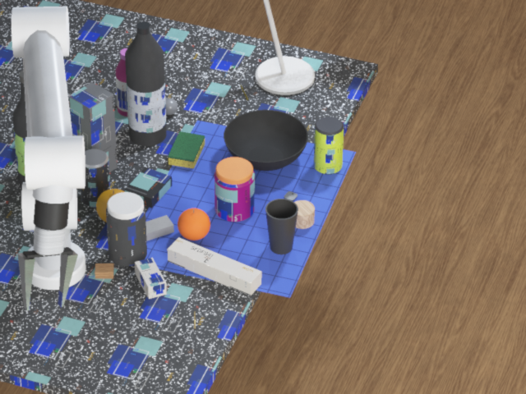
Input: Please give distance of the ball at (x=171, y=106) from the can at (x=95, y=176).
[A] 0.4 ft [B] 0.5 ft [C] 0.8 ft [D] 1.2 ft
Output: D
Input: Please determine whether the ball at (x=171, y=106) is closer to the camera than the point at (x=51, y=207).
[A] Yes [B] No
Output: B
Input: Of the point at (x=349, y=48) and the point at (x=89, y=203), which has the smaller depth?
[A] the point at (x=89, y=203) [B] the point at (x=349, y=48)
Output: A
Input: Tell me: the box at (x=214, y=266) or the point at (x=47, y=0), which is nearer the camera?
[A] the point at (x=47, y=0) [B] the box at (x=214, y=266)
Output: B
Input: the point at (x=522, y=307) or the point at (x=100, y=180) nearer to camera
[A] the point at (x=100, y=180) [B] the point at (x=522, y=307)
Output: A
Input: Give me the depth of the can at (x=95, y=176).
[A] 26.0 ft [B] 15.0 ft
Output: B
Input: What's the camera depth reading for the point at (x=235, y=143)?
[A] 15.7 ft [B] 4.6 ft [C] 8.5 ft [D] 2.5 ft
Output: A
